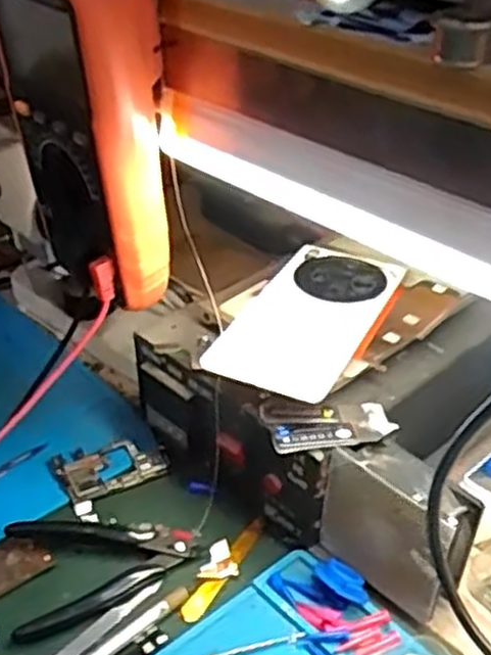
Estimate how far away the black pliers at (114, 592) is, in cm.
48.6
